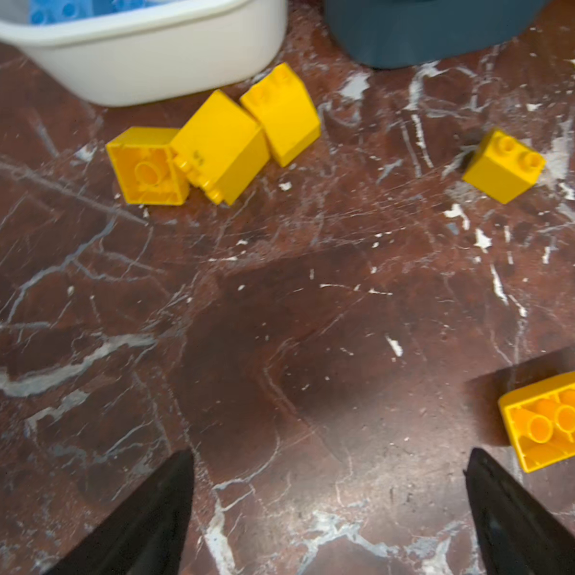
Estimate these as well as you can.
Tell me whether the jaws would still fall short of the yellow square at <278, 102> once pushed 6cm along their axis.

yep

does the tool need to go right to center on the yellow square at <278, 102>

nope

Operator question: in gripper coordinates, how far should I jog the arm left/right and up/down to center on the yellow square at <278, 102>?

left 2.7cm, up 9.2cm

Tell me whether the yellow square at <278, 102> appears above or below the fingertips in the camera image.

above

